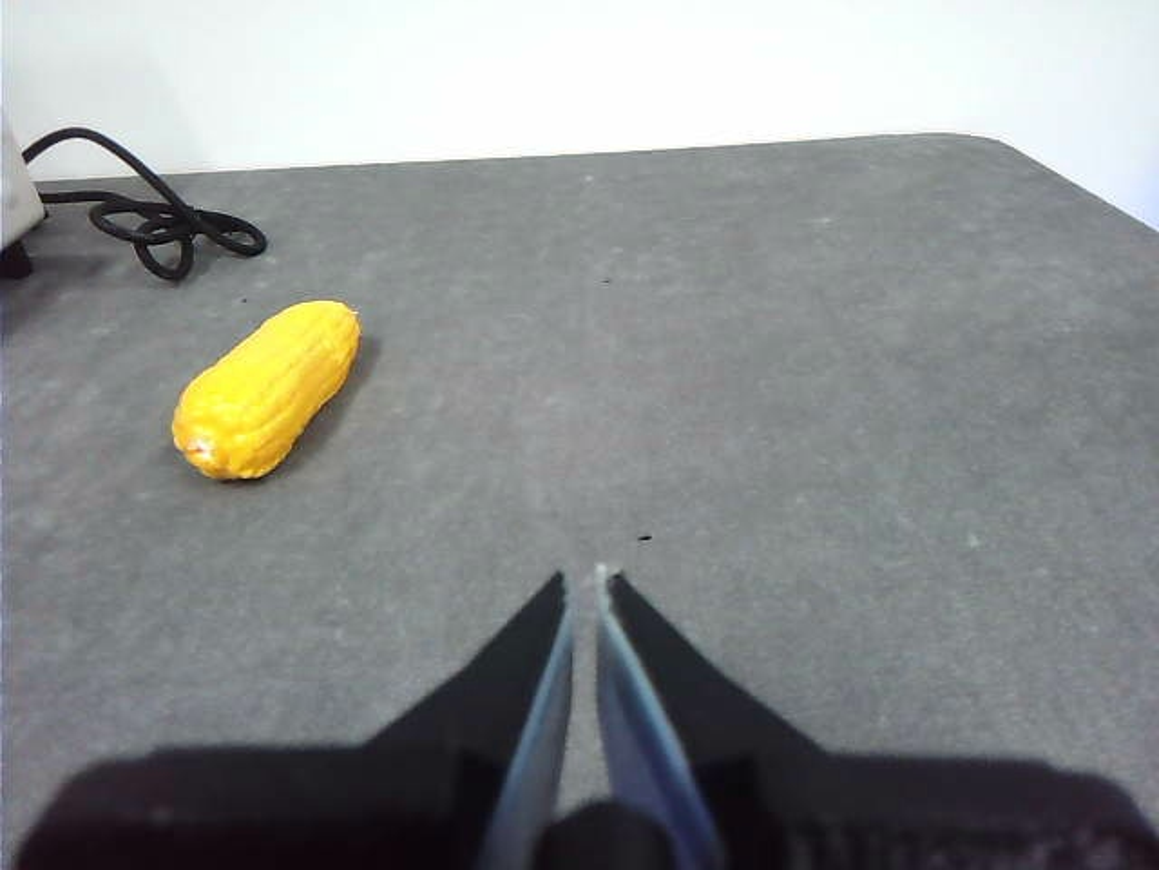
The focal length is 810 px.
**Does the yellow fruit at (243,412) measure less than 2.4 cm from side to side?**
no

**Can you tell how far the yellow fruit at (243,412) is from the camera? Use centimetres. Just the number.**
33.4

